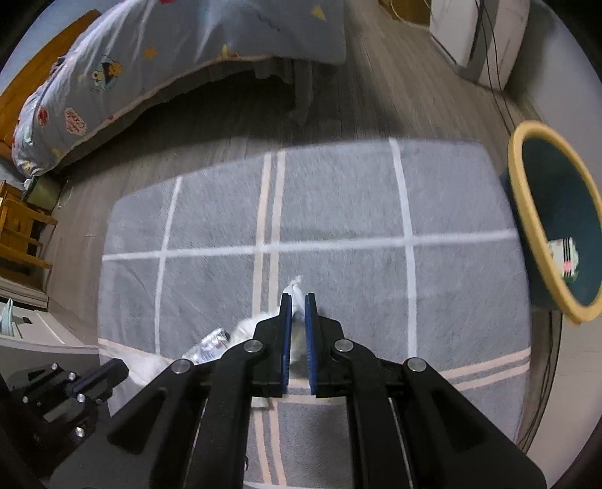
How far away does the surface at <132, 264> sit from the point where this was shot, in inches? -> 9.5
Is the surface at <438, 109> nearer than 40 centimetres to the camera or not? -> nope
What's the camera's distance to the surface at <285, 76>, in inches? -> 17.8
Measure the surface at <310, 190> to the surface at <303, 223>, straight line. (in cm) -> 3.4
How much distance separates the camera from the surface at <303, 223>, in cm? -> 21.2
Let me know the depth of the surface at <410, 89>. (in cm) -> 52.4
